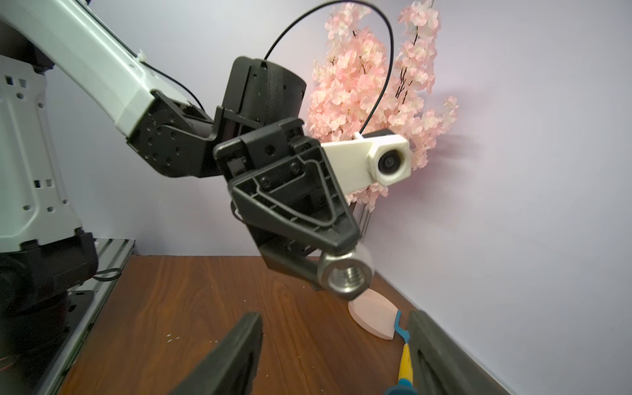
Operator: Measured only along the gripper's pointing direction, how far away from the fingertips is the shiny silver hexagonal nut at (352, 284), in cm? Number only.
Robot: 2
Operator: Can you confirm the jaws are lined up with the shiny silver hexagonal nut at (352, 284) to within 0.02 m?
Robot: Yep
